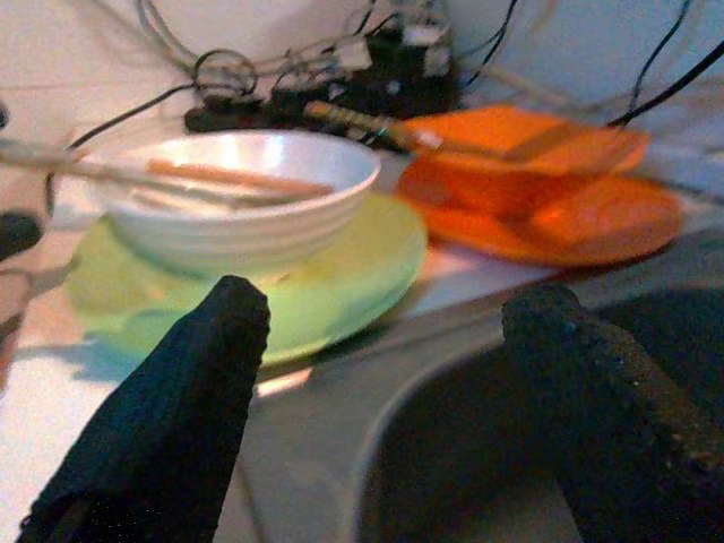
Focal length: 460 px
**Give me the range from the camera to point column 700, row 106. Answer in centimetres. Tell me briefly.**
Point column 700, row 106 is at a depth of 39.0 centimetres.

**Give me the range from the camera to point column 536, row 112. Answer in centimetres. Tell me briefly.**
Point column 536, row 112 is at a depth of 54.2 centimetres.

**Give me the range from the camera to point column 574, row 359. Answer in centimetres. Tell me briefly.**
Point column 574, row 359 is at a depth of 7.6 centimetres.

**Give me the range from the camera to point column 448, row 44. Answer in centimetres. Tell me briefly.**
Point column 448, row 44 is at a depth of 64.7 centimetres.

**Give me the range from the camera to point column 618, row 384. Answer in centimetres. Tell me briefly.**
Point column 618, row 384 is at a depth of 6.7 centimetres.

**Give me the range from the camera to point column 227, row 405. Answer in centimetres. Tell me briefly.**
Point column 227, row 405 is at a depth of 7.5 centimetres.

